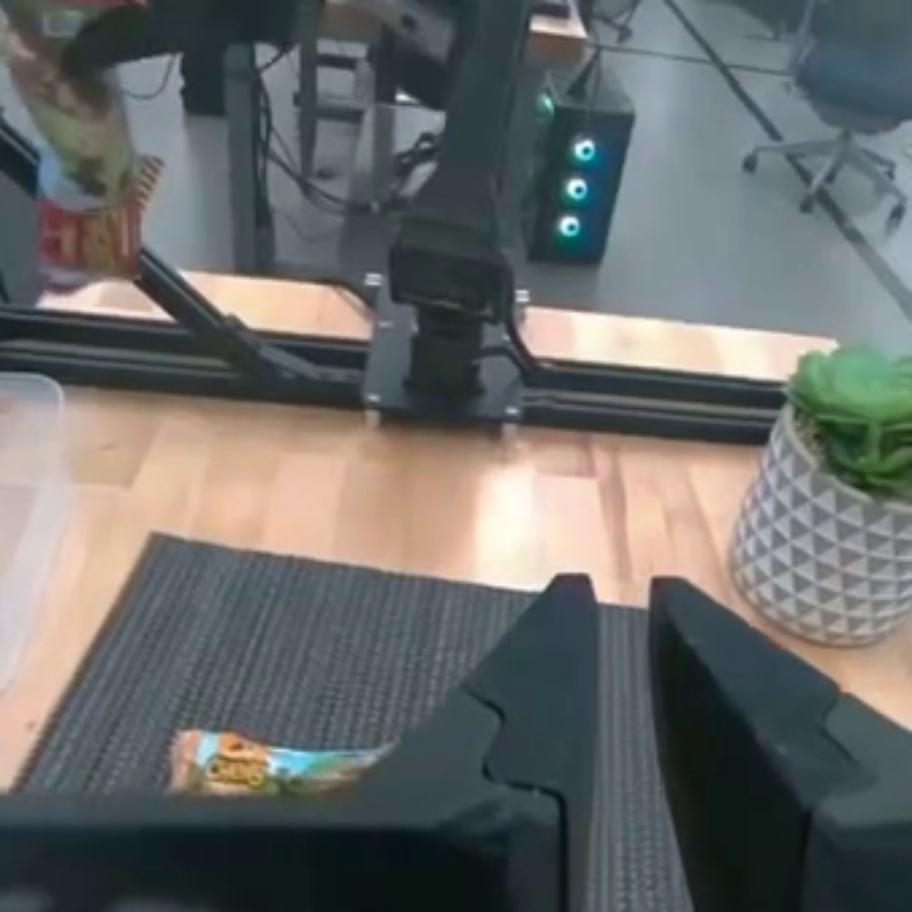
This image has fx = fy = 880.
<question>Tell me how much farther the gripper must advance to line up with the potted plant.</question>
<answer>Close to 38.8 centimeters.</answer>
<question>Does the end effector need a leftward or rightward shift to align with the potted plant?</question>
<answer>Right, that's it.</answer>
